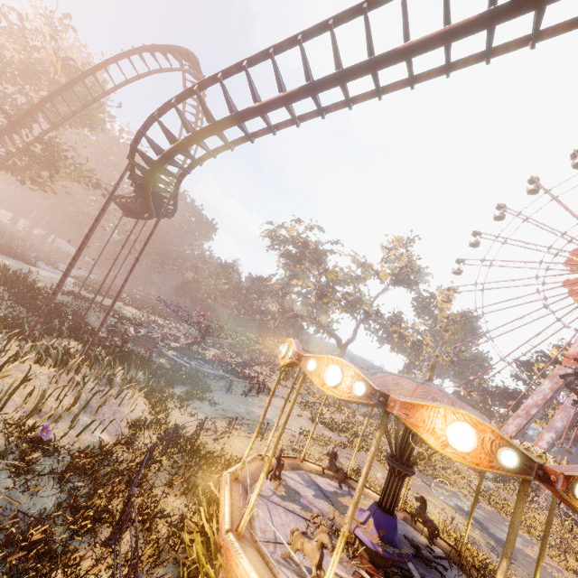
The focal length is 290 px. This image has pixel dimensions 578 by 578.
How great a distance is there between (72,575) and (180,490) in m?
3.94

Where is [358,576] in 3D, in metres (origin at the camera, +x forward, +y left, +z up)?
(6.05, -1.45, -6.02)

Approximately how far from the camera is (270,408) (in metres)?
21.9

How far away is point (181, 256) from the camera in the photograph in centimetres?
7781

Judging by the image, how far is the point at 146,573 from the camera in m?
5.86

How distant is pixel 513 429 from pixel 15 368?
41.9 meters

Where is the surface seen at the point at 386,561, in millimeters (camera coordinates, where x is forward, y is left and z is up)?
(6566, -2226, -6187)

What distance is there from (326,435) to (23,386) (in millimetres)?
17590

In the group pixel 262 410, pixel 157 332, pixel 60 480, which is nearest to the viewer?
pixel 60 480

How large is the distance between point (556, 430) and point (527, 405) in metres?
7.22

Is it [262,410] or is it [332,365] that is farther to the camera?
[262,410]

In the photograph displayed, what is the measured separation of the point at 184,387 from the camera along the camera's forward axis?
1791 cm

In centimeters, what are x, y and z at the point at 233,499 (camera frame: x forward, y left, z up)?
(655, 126, -478)

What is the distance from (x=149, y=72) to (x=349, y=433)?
31.7m

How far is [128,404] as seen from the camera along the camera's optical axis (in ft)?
40.6

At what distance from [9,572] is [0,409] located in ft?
12.0

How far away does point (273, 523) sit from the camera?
6500mm

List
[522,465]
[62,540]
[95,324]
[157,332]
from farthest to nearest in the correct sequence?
[157,332]
[95,324]
[62,540]
[522,465]

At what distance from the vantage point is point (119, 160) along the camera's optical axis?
74312 mm

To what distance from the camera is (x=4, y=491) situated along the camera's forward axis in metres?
5.71

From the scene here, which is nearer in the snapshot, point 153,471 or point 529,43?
point 529,43

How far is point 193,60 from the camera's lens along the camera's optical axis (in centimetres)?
2325
